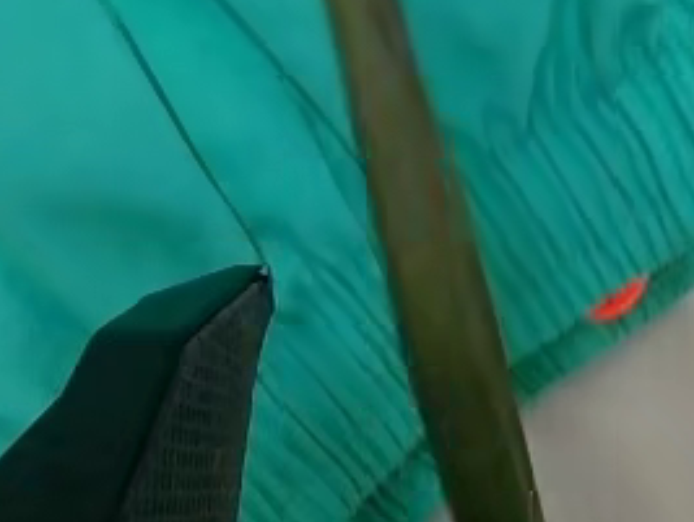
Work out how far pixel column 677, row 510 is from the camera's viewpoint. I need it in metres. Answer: 0.158 m or so.
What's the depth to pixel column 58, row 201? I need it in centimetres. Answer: About 13.3 cm.
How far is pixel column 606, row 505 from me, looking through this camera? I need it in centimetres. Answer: 15.8 cm or so.
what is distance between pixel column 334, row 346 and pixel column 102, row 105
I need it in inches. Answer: About 1.7 in apart.
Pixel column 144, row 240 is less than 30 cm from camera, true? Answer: Yes.
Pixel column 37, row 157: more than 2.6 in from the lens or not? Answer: Yes.
